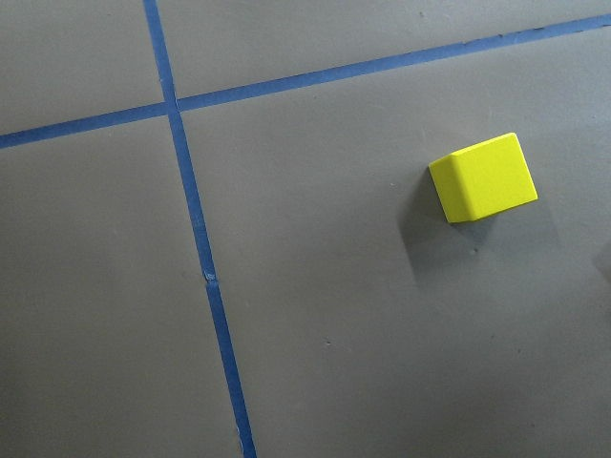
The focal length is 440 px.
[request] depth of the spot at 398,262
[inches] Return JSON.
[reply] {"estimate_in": 13.6}
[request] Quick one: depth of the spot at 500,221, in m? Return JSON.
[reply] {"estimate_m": 0.350}
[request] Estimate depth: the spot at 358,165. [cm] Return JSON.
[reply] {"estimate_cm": 34.5}
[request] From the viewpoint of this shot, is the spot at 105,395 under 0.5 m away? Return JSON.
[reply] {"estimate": true}
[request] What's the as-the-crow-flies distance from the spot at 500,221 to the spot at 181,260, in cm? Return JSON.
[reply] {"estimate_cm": 24.9}
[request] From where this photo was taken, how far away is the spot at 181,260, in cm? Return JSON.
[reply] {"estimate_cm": 33.5}
